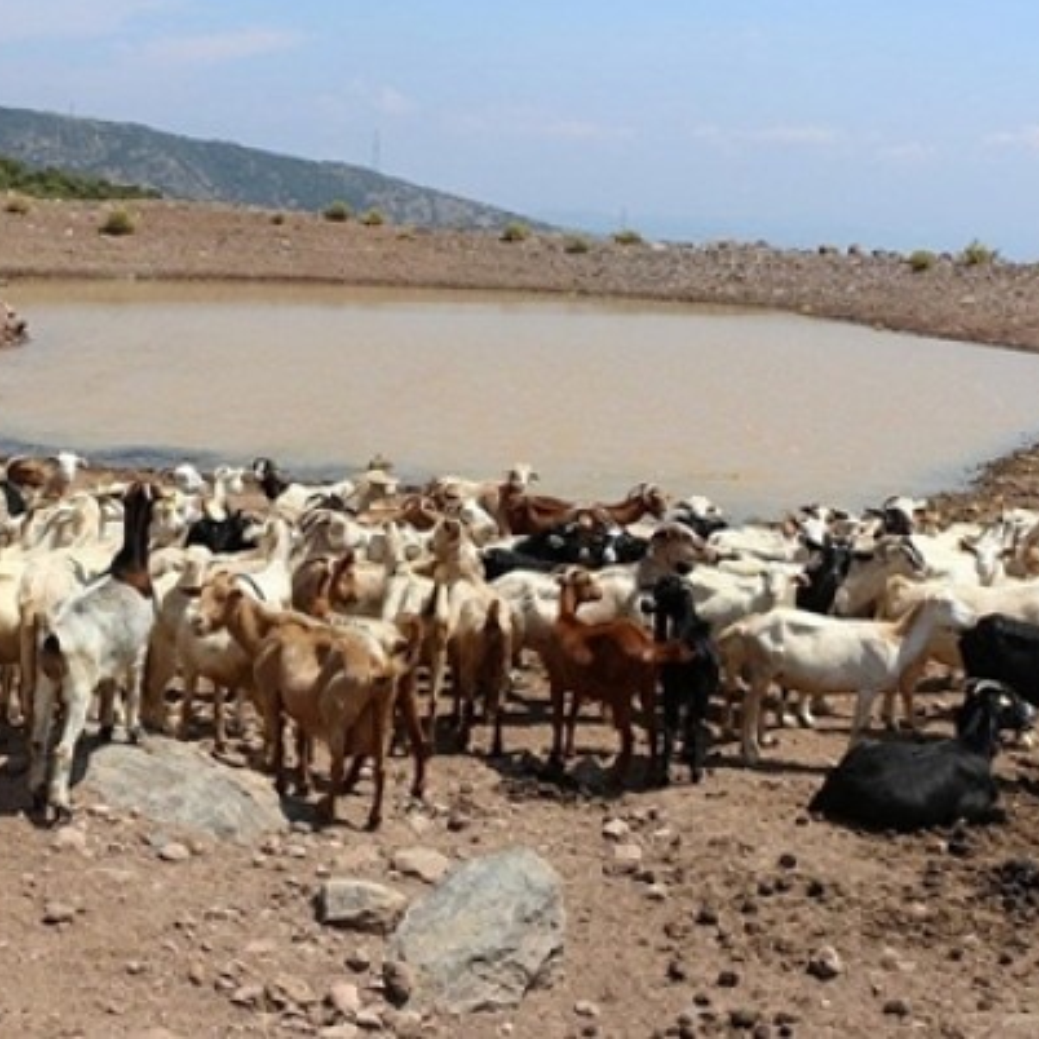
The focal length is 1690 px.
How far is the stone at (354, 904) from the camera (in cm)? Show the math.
Edge pixels: (313, 898), (405, 907)
Physical size ~ 38.3 cm
Apparent size = sqrt((405 - 313)**2 + (907 - 898)**2) = 92 px
Depth = focal length * physical size / apparent size = 1690 * 38.3 / 92 = 703.6 cm
